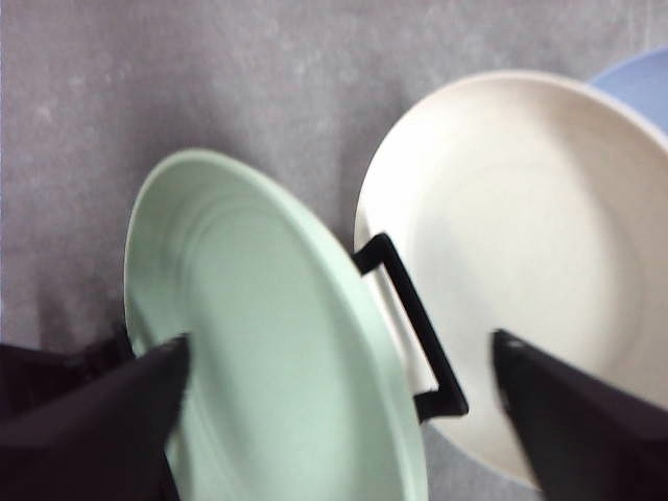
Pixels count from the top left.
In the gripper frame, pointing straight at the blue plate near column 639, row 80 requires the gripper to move up.
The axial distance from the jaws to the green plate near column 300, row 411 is 4 centimeters.
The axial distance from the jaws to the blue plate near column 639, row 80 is 21 centimeters.
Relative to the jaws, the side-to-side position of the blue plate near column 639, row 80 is 19 centimeters to the right.
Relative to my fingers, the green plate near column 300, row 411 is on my left.
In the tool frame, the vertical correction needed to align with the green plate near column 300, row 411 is 6 centimeters down.
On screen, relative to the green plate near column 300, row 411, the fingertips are higher.
